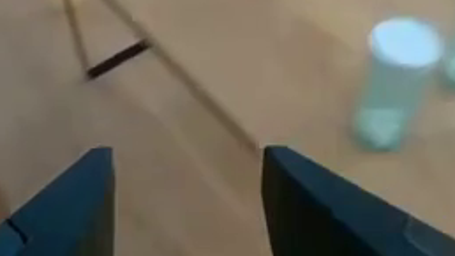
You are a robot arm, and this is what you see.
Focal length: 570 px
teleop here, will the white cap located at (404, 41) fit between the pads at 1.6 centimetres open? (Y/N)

N.

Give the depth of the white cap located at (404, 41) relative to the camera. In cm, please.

22.4 centimetres.

